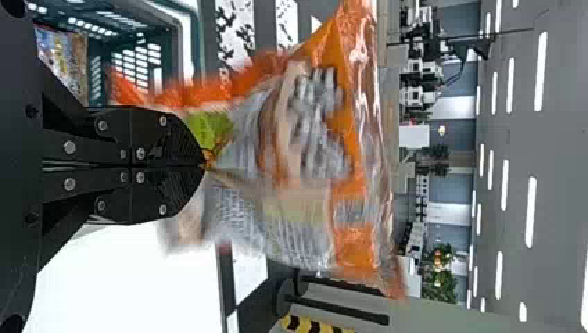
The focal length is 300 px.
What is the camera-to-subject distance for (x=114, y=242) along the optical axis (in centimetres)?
46.8

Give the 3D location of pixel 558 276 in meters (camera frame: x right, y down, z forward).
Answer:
(3.532, 1.497, 3.991)

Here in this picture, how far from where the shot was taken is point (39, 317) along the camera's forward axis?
38.3 cm

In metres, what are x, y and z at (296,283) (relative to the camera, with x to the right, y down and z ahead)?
(0.018, 1.106, 2.797)

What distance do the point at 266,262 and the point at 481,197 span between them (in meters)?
10.793

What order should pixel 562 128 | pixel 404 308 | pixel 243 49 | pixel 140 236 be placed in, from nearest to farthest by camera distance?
pixel 140 236
pixel 243 49
pixel 404 308
pixel 562 128

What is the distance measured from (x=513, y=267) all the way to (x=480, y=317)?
15.616ft

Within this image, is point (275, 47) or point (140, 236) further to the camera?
point (275, 47)

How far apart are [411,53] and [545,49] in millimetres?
3713

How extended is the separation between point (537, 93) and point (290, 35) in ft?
15.744

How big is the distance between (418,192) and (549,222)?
9.673 meters

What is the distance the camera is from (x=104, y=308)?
456mm

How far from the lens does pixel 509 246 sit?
662.1 cm

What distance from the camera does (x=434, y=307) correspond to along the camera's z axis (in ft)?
8.737

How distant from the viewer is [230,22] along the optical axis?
1.869 m

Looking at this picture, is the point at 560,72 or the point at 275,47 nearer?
the point at 275,47

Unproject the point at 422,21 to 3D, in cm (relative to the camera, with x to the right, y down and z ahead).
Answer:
(334.6, -375.7, 780.2)

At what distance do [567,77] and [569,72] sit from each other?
5.4cm

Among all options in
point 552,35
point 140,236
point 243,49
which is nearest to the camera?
point 140,236

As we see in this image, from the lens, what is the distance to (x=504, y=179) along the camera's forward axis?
24.130 feet

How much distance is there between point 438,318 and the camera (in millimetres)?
2508

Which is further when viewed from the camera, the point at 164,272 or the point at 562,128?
the point at 562,128

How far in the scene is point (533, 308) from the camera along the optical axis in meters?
4.919
